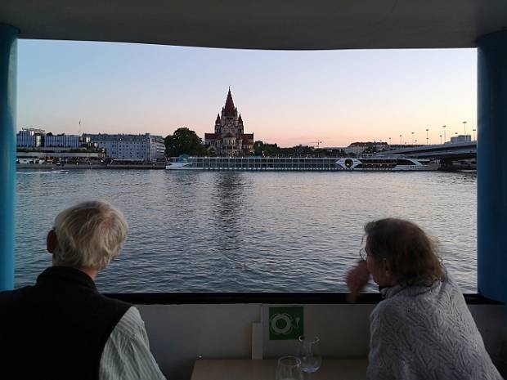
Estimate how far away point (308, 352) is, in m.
0.939
